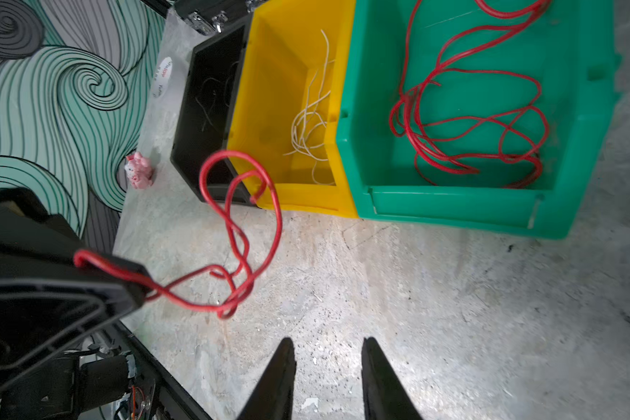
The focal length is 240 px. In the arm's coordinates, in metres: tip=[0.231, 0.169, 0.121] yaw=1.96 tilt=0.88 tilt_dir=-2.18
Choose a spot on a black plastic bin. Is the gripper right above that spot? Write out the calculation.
Black plastic bin: pixel (217, 60)
Spot straight below the gripper: (405, 311)
Error right in the image ≈ -0.195 m
Error up in the image ≈ 0.275 m
Image right, in the arm's axes = (cos(yaw), sin(yaw)) = (cos(1.96), sin(1.96)) = (-0.379, 0.925)
Image up, in the arm's axes = (-sin(yaw), cos(yaw)) = (-0.925, -0.379)
Move = error right × image right + error up × image up = -0.195 × (-0.379, 0.925) + 0.275 × (-0.925, -0.379) = (-0.180, -0.285) m
New position = tip + move = (0.231, 0.169) + (-0.180, -0.285) = (0.051, -0.116) m
Length of the move = √((-0.180)² + (-0.285)²) = 0.337 m
Lined up (within 0.02 m)? 0.337 ≥ 0.02, so no
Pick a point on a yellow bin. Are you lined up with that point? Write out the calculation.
Yellow bin: pixel (286, 43)
Spot straight below the gripper: (405, 311)
Error right in the image ≈ -0.087 m
Error up in the image ≈ 0.246 m
Image right, in the arm's axes = (cos(yaw), sin(yaw)) = (cos(1.96), sin(1.96)) = (-0.379, 0.925)
Image up, in the arm's axes = (-sin(yaw), cos(yaw)) = (-0.925, -0.379)
Move = error right × image right + error up × image up = -0.087 × (-0.379, 0.925) + 0.246 × (-0.925, -0.379) = (-0.195, -0.174) m
New position = tip + move = (0.231, 0.169) + (-0.195, -0.174) = (0.036, -0.005) m
Length of the move = √((-0.195)² + (-0.174)²) = 0.261 m
Lined up (within 0.02 m)? 0.261 ≥ 0.02, so no
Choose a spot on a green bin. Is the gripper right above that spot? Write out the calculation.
Green bin: pixel (582, 57)
Spot straight below the gripper: (405, 311)
Error right in the image ≈ 0.101 m
Error up in the image ≈ 0.104 m
Image right, in the arm's axes = (cos(yaw), sin(yaw)) = (cos(1.96), sin(1.96)) = (-0.379, 0.925)
Image up, in the arm's axes = (-sin(yaw), cos(yaw)) = (-0.925, -0.379)
Move = error right × image right + error up × image up = 0.101 × (-0.379, 0.925) + 0.104 × (-0.925, -0.379) = (-0.134, 0.054) m
New position = tip + move = (0.231, 0.169) + (-0.134, 0.054) = (0.097, 0.223) m
Length of the move = √((-0.134)² + 0.054²) = 0.144 m
Lined up (within 0.02 m)? 0.144 ≥ 0.02, so no
